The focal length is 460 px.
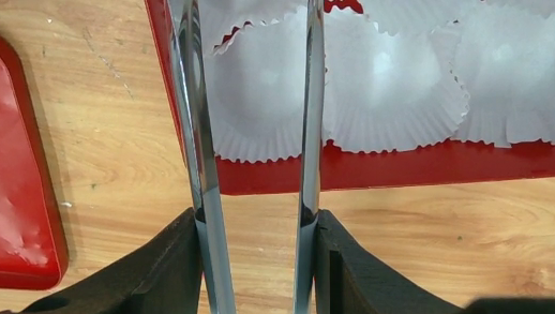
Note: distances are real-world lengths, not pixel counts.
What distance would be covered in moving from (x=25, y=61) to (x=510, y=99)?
0.25 metres

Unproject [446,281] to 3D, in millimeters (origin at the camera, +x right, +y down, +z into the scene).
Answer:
(120, 88, 325)

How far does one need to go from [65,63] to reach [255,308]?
0.710 feet

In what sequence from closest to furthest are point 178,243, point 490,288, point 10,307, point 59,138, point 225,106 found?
point 178,243
point 225,106
point 59,138
point 490,288
point 10,307

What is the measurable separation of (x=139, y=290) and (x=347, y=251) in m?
0.04

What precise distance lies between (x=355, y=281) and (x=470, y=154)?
15.6cm

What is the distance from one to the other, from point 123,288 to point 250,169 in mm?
143

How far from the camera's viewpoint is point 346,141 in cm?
22.4

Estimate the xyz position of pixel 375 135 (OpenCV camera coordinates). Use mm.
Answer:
(48, -10, 225)

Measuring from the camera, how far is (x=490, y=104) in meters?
0.23

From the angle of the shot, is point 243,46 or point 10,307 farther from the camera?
point 10,307

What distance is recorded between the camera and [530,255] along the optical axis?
30.8 centimetres

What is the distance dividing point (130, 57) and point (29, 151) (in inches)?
3.51

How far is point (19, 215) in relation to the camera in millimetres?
294

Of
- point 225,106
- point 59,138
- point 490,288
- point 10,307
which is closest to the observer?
point 225,106

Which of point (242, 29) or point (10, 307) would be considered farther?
point (10, 307)

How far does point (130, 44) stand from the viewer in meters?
0.23

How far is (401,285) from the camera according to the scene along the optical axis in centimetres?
8.3

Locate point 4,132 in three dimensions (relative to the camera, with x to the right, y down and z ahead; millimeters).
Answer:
(-154, -14, 258)

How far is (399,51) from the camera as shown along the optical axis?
0.734 feet

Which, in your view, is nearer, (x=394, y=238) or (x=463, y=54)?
(x=463, y=54)

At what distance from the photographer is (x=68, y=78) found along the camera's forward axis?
24.1 cm

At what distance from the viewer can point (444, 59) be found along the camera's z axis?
0.22 meters
